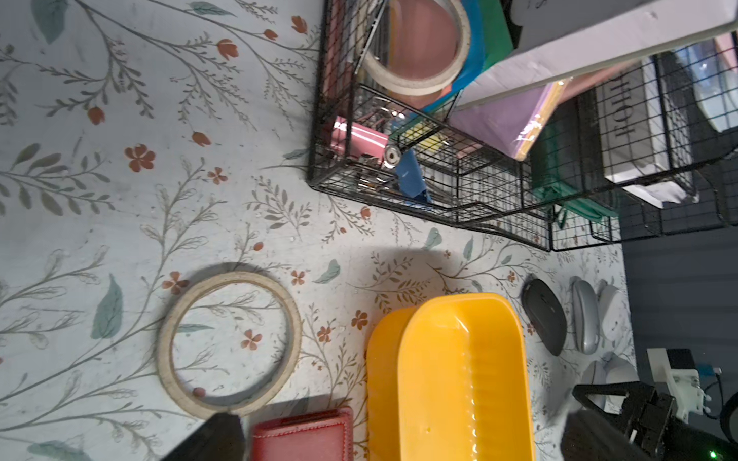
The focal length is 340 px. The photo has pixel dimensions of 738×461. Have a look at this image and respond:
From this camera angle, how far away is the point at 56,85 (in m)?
0.22

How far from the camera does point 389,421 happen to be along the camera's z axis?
0.818ft

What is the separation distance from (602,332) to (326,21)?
1.977 ft

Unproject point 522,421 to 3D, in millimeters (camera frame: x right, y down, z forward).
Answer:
(151, 175, 319)

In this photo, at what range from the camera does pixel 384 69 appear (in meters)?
0.26

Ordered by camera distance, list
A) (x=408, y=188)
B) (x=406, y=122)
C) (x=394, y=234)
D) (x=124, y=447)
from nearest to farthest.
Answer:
(x=124, y=447) < (x=406, y=122) < (x=408, y=188) < (x=394, y=234)

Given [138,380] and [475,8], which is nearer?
[138,380]

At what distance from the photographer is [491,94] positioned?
289 millimetres

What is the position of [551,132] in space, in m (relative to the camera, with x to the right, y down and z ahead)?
(0.173, -0.086, 0.309)

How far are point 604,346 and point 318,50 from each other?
2.046ft

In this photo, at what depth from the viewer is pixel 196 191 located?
0.25 m

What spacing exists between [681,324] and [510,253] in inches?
19.31

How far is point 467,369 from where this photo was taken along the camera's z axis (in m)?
0.36

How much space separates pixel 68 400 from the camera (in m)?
0.20

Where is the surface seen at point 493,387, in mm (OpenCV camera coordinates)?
(132, 155, 347)

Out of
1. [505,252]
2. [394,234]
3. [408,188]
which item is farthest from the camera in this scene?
[505,252]

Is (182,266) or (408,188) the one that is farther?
(408,188)

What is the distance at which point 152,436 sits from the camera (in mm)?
217

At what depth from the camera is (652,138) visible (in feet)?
0.87

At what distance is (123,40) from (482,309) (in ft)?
1.16

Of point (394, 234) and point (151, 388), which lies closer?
point (151, 388)

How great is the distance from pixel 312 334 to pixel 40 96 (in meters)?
0.22

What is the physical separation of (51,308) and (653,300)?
0.91m
